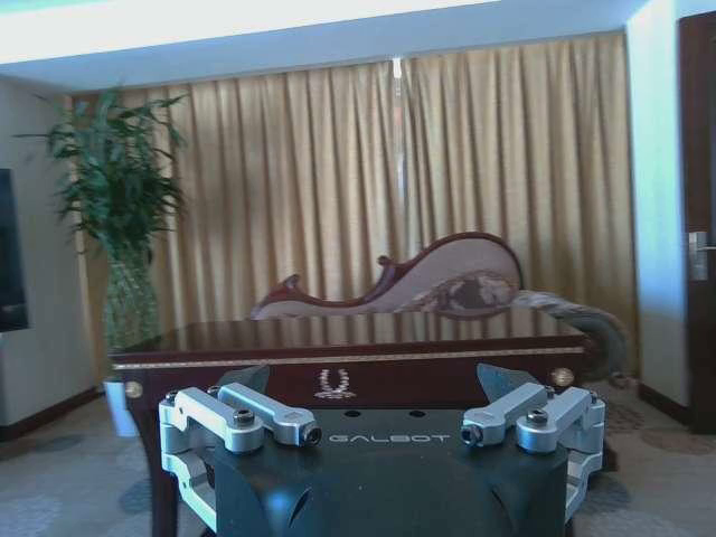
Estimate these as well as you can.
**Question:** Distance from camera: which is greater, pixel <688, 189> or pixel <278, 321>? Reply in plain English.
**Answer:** For pixel <688, 189> versus pixel <278, 321>, the deeper object is pixel <688, 189>.

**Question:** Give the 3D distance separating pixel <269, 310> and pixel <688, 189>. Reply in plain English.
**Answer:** Pixel <269, 310> and pixel <688, 189> sit about 7.5 ft from each other.

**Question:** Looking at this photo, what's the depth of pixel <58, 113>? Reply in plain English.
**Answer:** From the look of it, pixel <58, 113> is 10.6 ft from the camera.

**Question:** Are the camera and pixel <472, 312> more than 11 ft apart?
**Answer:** No

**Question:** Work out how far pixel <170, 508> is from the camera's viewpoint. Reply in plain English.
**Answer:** From the look of it, pixel <170, 508> is 4.0 ft from the camera.

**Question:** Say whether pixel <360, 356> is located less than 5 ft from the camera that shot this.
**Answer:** Yes

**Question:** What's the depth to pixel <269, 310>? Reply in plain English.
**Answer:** Pixel <269, 310> sits 8.6 ft from the camera.

